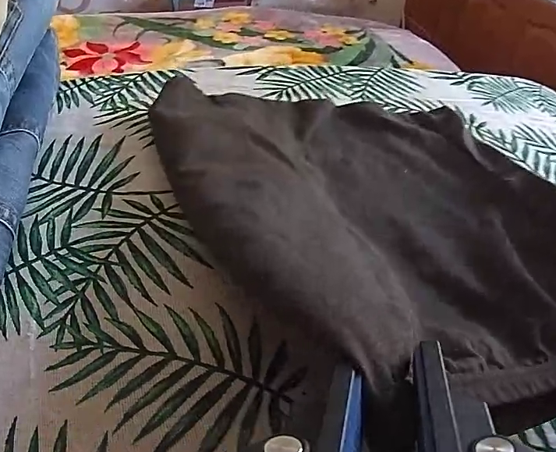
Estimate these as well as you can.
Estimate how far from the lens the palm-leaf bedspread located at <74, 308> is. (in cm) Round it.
Around 20cm
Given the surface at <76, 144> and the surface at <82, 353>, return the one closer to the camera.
The surface at <82, 353>
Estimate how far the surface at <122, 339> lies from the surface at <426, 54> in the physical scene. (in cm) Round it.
Around 131cm
